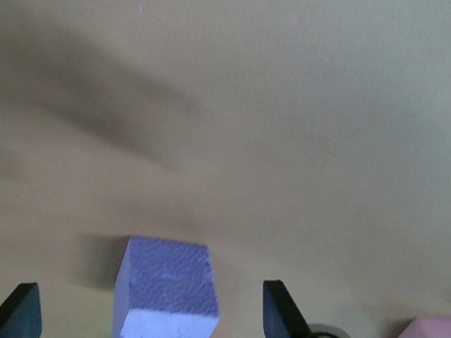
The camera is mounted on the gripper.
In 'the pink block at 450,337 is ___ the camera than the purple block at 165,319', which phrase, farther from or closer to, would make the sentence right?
farther from
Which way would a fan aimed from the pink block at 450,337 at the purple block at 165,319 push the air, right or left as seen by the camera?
left
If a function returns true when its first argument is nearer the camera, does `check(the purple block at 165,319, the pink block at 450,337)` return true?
yes
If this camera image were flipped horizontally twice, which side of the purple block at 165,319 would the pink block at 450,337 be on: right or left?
right
